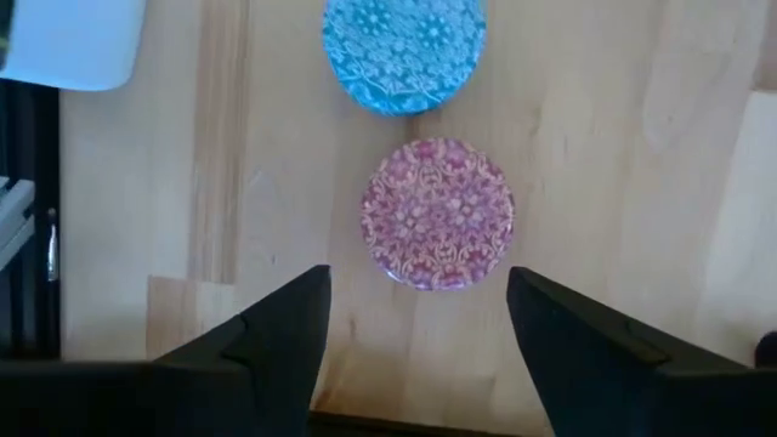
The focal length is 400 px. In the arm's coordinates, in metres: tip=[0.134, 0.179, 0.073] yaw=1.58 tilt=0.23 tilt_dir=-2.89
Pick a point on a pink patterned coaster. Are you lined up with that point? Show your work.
Pink patterned coaster: pixel (438, 213)
Where the gripper would land: (421, 250)
Offset right in the picture: about 0.007 m
Offset up in the picture: about 0.014 m
Picture right, in the arm's axes = (cos(yaw), sin(yaw)) = (cos(1.58), sin(1.58)) = (-0.009, 1.000)
Picture up, in the arm's axes = (-sin(yaw), cos(yaw)) = (-1.000, -0.009)
Move = offset right * picture right + offset up * picture up = 0.007 * (-0.009, 1.000) + 0.014 * (-1.000, -0.009) = (-0.014, 0.007) m
New position = tip + move = (0.134, 0.179) + (-0.014, 0.007) = (0.120, 0.186) m
Distance to move = sqrt((-0.014)^2 + 0.007^2) = 0.016 m
Lined up (within 0.02 m)? 0.016 < 0.02, so yes
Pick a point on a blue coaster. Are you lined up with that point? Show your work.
Blue coaster: pixel (403, 49)
Where the gripper would land: (421, 250)
Offset right in the picture: about -0.007 m
Offset up in the picture: about 0.074 m
Picture right, in the arm's axes = (cos(yaw), sin(yaw)) = (cos(1.58), sin(1.58)) = (-0.009, 1.000)
Picture up, in the arm's axes = (-sin(yaw), cos(yaw)) = (-1.000, -0.009)
Move = offset right * picture right + offset up * picture up = -0.007 * (-0.009, 1.000) + 0.074 * (-1.000, -0.009) = (-0.074, -0.008) m
New position = tip + move = (0.134, 0.179) + (-0.074, -0.008) = (0.060, 0.171) m
Distance to move = sqrt((-0.074)^2 + (-0.008)^2) = 0.074 m
Lined up (within 0.02 m)? 0.074 >= 0.02, so no
